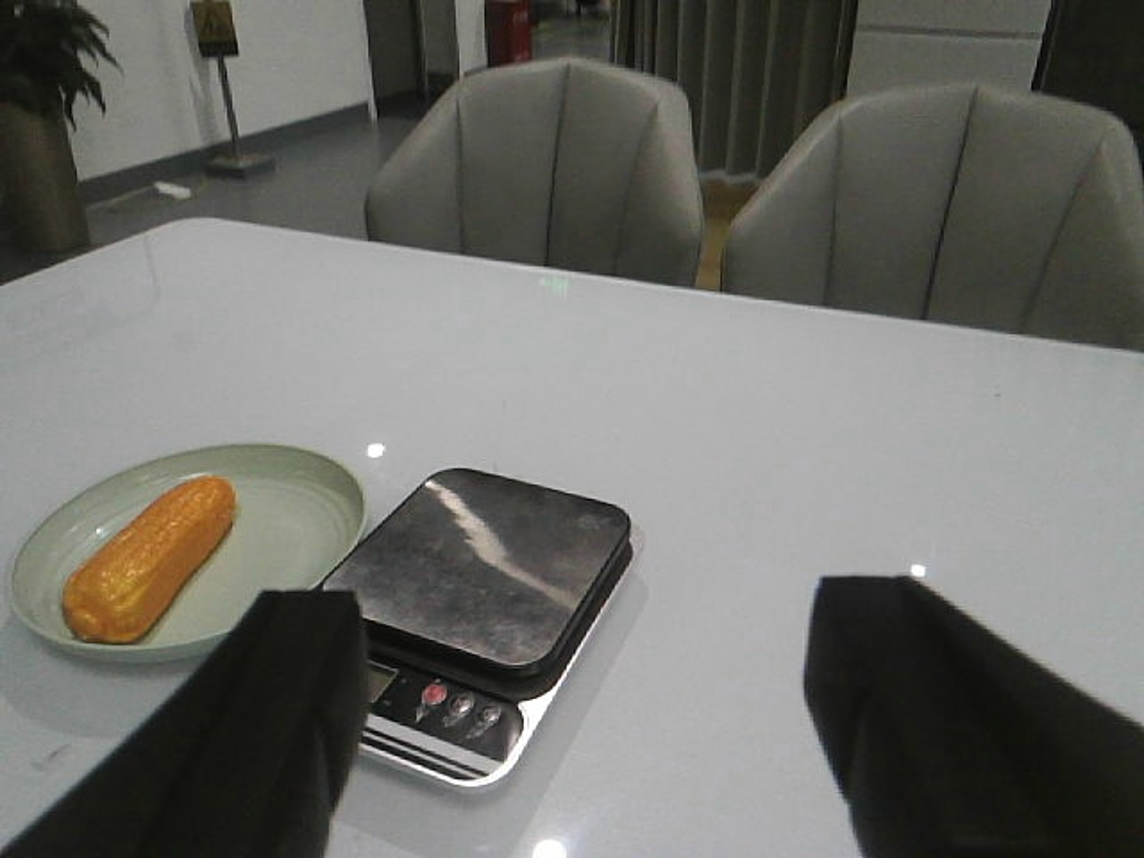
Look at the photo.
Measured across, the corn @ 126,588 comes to 44 mm.
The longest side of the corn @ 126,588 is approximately 126 mm.
